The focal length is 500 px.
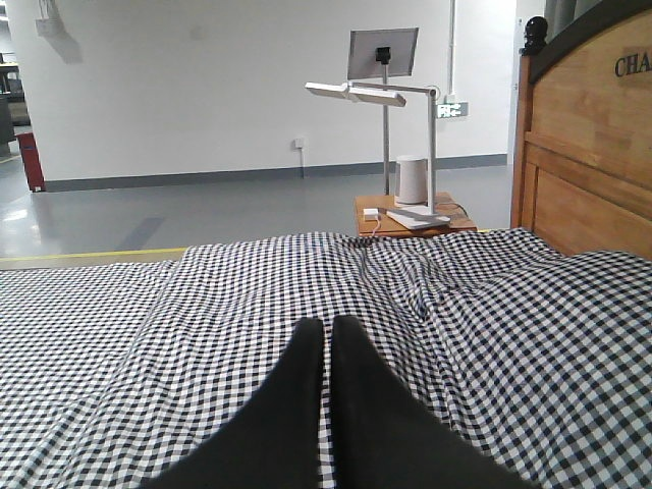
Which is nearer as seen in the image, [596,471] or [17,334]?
[596,471]

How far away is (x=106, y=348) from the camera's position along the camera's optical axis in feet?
3.502

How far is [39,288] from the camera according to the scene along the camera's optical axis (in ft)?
4.605

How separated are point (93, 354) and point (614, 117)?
1.160m

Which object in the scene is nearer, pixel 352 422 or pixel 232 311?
pixel 352 422

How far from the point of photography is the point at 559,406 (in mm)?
640

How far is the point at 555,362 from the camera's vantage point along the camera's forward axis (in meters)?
0.690

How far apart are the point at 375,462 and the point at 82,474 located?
708 millimetres

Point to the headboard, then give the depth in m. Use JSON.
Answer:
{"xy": [591, 153], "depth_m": 1.102}

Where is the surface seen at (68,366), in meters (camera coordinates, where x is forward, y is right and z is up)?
(1.011, -0.517, -0.272)

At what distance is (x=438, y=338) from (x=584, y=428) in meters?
0.358

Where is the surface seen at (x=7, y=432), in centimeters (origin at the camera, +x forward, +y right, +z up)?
(82.6, -52.5, -33.2)

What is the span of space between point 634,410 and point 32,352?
3.567ft

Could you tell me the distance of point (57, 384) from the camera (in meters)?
0.952

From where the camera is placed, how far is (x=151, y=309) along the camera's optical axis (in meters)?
1.139

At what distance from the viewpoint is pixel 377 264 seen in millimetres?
1337

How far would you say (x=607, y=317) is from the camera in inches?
27.53

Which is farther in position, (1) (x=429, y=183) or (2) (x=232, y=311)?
(1) (x=429, y=183)
